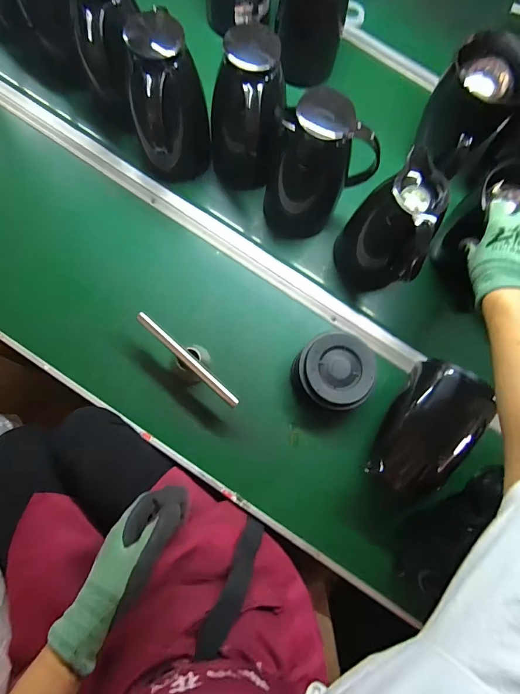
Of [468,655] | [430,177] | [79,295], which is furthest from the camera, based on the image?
[79,295]

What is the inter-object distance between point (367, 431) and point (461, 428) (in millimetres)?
137

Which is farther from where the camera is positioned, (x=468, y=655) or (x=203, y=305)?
(x=203, y=305)

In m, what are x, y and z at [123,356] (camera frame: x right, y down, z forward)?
(-0.226, 0.015, 0.604)

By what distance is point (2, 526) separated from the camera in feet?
1.665

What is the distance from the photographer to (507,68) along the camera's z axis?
568 mm

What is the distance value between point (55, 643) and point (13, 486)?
0.268 metres

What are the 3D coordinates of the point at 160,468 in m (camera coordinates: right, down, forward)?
(-0.149, 0.182, 0.546)

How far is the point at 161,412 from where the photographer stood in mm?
591

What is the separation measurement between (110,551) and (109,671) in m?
0.166

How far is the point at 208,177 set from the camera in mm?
699

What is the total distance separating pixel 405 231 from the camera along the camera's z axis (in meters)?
0.524

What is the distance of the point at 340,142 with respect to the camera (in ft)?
1.653

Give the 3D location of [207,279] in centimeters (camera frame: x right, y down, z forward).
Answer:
(-9.1, -11.7, 62.6)

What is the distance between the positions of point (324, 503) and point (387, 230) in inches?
17.21

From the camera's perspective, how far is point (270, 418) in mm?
600

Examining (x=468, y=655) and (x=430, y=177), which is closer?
(x=468, y=655)

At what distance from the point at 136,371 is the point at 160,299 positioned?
128mm

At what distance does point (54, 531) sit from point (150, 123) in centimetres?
59.1

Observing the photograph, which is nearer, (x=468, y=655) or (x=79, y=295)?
(x=468, y=655)

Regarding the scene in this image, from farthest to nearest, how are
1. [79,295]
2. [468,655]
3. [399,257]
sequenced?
[79,295]
[399,257]
[468,655]

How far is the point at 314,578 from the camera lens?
2.119ft

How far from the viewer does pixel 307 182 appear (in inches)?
22.07
